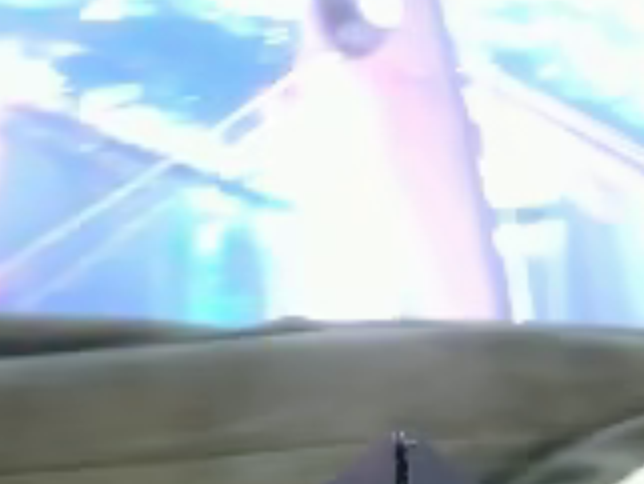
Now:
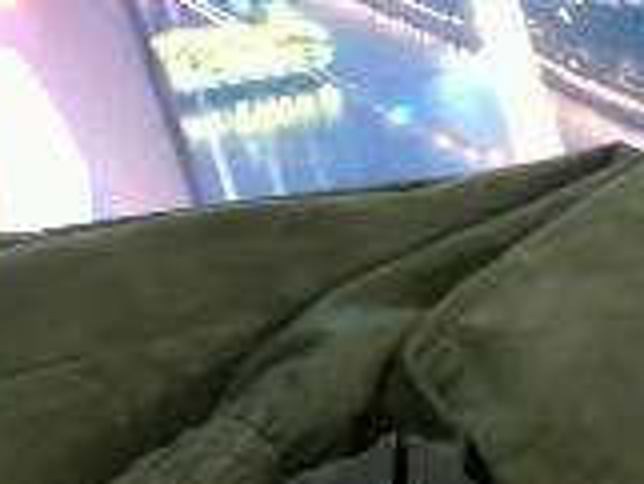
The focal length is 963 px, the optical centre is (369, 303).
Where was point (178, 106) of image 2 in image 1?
[484, 215]
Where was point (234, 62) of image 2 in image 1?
[544, 182]
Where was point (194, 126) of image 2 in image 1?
[496, 236]
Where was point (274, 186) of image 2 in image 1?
[561, 307]
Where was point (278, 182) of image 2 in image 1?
[566, 304]
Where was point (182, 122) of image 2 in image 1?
[485, 231]
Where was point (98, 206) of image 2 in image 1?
[395, 297]
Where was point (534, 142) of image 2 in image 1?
out of view
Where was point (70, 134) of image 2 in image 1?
[382, 225]
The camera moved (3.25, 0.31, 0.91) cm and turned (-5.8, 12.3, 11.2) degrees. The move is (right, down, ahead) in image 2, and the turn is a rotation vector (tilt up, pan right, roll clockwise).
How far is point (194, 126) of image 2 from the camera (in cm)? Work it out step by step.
Match in image 1: (496, 236)
Lens distortion: small
Without the rotation = (496, 236) rotated by (5.8, -12.3, -11.2) degrees = (265, 134)
Disparity in x = 265 - 194 = 71 px
Pixels from centre = 265 - 369 = -104 px
Depth = (focal length × move right - pixels from centre × move ahead) / disparity = (963 × 3.25 - (-104) × 0.91) / 71 = (3129.75 - (-94.64)) / 71 = 3224.39 / 71 = 45.4 cm
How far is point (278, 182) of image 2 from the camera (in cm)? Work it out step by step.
Match in image 1: (566, 304)
Lens distortion: small
Without the rotation = (566, 304) rotated by (5.8, -12.3, -11.2) degrees = (345, 190)
Disparity in x = 345 - 278 = 67 px
Pixels from centre = 345 - 369 = -24 px
Depth = (focal length × move right - pixels from centre × move ahead) / disparity = (963 × 3.25 - (-24) × 0.91) / 67 = (3129.75 - (-21.84)) / 67 = 3151.59 / 67 = 47.0 cm
